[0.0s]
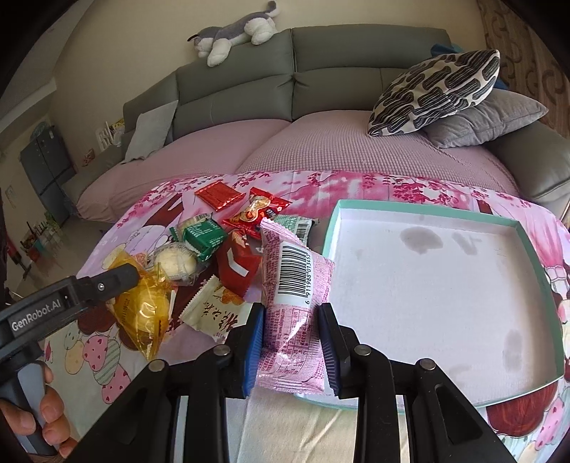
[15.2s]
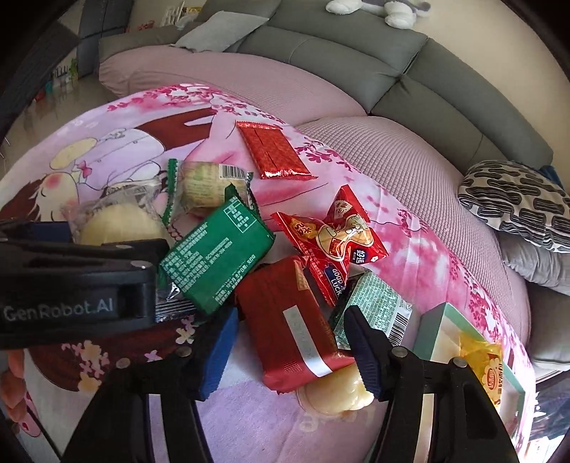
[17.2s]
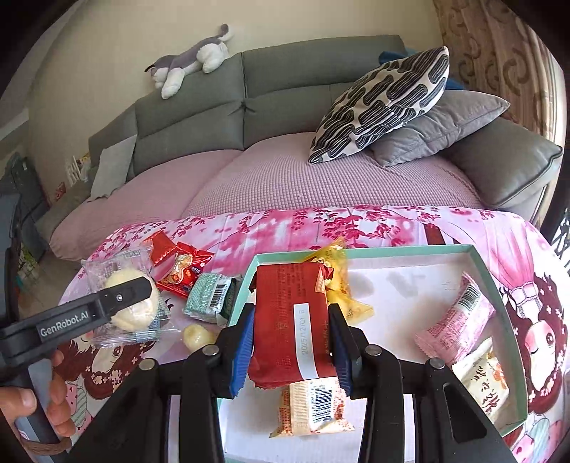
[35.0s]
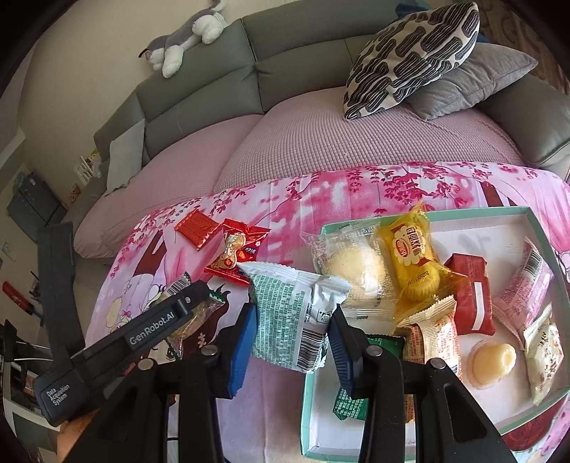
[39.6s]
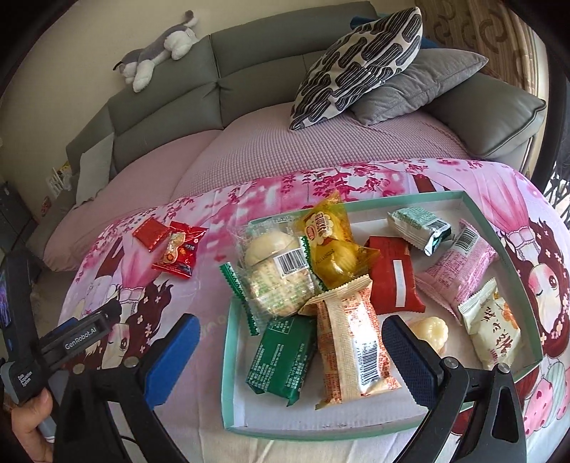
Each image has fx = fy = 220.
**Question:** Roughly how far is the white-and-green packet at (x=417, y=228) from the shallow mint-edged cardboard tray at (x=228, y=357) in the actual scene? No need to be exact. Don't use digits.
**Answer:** two hundred seven millimetres

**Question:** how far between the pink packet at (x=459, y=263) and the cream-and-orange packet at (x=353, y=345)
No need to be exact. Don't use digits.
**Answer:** one hundred twenty-five millimetres

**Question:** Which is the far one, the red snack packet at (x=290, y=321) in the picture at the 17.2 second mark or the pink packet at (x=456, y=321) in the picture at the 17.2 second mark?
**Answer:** the pink packet

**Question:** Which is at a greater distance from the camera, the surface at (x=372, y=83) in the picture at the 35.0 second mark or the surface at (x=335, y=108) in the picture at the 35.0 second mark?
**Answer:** the surface at (x=335, y=108) in the picture at the 35.0 second mark

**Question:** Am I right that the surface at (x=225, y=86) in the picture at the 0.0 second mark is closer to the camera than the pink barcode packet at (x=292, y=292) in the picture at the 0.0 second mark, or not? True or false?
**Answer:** false

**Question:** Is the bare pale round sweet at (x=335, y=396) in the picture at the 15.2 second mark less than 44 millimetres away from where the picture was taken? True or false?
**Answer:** false

